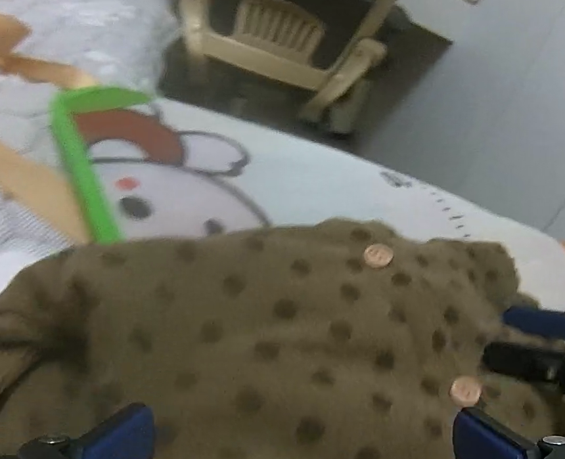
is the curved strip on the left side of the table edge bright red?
no, that strip is bright green.

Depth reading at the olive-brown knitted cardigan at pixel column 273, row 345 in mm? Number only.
180

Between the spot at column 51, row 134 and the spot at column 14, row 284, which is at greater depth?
spot at column 51, row 134

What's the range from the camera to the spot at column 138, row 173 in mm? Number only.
289

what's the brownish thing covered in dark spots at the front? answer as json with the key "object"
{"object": "piece of clothing"}

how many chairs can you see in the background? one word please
one

